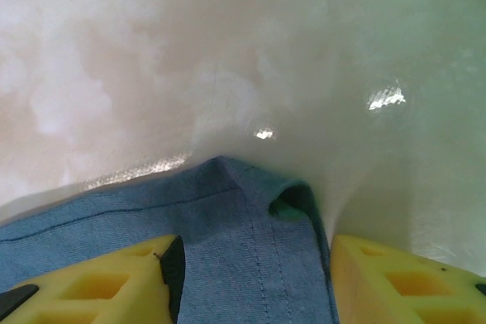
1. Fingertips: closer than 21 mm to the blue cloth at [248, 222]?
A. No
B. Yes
B. Yes
